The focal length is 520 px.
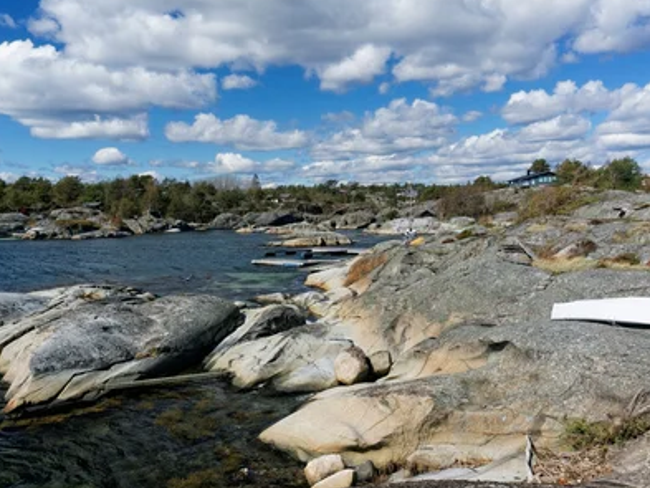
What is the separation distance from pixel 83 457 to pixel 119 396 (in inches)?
170

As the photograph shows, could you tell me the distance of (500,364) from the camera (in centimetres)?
1328

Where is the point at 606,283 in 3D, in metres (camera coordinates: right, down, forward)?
(9.63, 1.37, 18.34)

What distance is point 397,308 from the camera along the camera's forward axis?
2182cm

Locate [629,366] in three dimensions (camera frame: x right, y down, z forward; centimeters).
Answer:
(650, 263, 1148)

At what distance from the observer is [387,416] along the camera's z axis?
41.4ft

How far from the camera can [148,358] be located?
63.2 feet

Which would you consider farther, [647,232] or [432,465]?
[647,232]

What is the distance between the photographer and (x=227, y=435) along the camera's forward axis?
1496cm

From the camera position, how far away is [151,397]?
17868mm

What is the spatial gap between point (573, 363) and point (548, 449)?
234cm

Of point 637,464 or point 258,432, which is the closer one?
point 637,464

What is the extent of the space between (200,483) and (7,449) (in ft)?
19.8

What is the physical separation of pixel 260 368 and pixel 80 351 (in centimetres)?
644

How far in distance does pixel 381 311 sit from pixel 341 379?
531 cm

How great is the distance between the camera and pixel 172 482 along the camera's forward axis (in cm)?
1227

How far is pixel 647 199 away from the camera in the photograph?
40.0m

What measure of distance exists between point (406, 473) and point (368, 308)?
11.8m

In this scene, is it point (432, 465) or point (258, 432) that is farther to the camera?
point (258, 432)

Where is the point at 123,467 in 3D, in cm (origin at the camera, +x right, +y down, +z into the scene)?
(-515, 569, 1305)

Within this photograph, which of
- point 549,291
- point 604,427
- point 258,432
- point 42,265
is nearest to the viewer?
point 604,427

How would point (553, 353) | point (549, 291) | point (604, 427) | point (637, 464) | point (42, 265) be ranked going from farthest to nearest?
1. point (42, 265)
2. point (549, 291)
3. point (553, 353)
4. point (604, 427)
5. point (637, 464)

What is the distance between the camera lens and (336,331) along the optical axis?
71.4 feet
